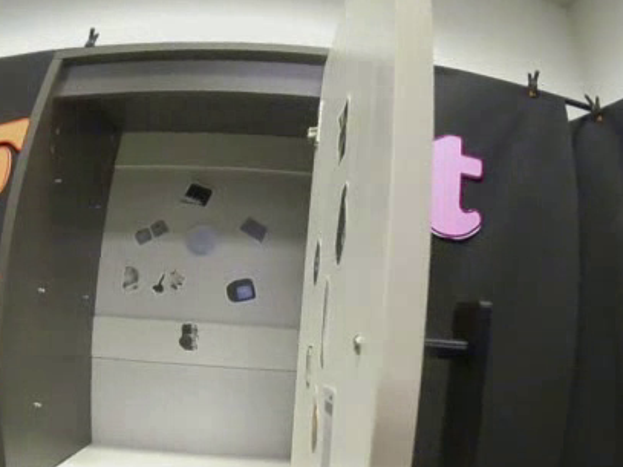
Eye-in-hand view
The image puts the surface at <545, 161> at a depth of 1.237 meters.
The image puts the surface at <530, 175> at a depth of 1.205 meters.
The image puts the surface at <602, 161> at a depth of 1.226 meters.
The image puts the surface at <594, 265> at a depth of 1.143 meters.
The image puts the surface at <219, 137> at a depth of 0.857 meters.
